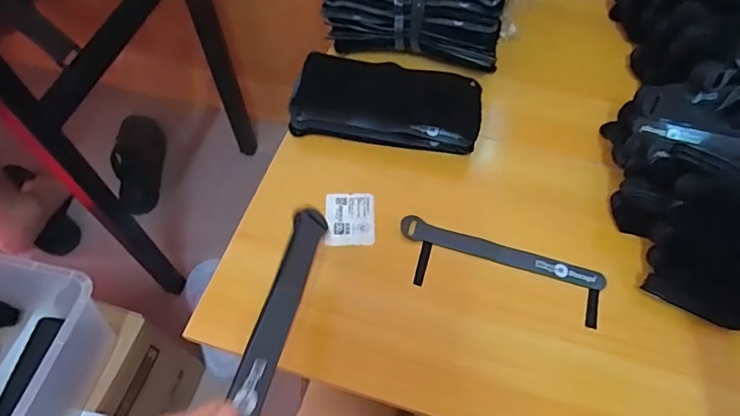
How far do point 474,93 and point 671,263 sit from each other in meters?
0.258

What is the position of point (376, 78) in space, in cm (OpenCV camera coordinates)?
(0.7, -13.9, 53.0)

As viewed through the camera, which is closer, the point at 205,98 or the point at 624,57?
the point at 624,57

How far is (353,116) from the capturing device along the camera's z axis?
531mm

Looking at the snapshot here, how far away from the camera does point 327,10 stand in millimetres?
575

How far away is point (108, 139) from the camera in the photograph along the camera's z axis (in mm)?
1122

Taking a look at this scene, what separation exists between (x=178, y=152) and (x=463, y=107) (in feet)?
2.883

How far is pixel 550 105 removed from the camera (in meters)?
0.586

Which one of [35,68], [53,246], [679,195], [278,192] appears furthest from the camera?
[53,246]

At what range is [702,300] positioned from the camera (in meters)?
0.438

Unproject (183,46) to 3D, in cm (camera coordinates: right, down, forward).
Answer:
(-44.1, -38.3, 118.4)

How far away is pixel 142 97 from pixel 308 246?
0.962m

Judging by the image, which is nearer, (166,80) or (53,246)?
(53,246)

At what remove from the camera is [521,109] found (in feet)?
1.937

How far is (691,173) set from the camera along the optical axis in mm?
438

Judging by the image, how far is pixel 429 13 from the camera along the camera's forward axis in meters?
0.551

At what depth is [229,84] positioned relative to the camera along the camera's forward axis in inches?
37.34

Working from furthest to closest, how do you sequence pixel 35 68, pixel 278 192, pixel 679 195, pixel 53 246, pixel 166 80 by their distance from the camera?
1. pixel 166 80
2. pixel 53 246
3. pixel 35 68
4. pixel 278 192
5. pixel 679 195

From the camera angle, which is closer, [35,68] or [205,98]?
[35,68]

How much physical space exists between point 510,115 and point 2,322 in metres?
0.700

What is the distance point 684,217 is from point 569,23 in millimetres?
326

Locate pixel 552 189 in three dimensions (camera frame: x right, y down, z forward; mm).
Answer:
(206, -21, 554)

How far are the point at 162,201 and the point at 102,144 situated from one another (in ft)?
0.615
